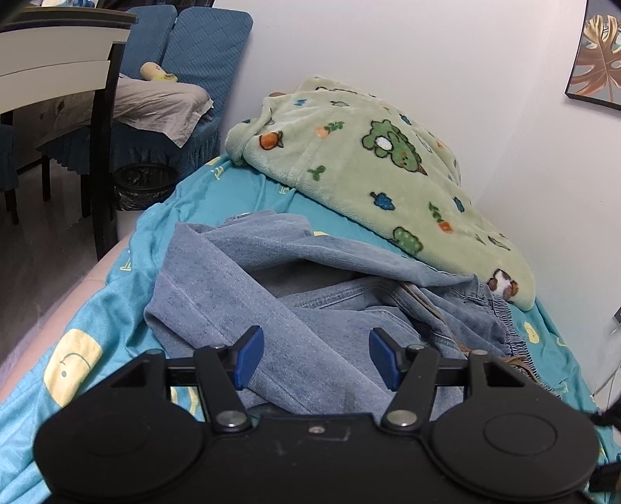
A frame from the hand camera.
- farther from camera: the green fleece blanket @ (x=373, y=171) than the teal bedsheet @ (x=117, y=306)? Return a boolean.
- true
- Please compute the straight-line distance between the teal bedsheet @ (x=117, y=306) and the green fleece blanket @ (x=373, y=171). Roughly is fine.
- ~59 centimetres
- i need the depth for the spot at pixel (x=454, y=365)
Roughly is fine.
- ~9 centimetres
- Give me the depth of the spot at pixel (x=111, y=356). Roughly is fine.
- ~21 centimetres
